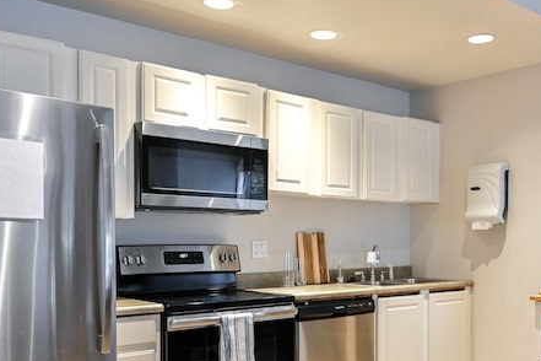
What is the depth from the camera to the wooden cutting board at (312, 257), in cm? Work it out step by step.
Edges: (308, 231), (313, 284)
Physical size parallel to the image plane ≈ 35.7 cm
Apparent size = √((313 − 308)² + (284 − 231)²) = 53 px
Focal length ≈ 630 px
Distance = focal length × physical size ÷ apparent size = 630 × 35.7 ÷ 53 = 424.4 cm
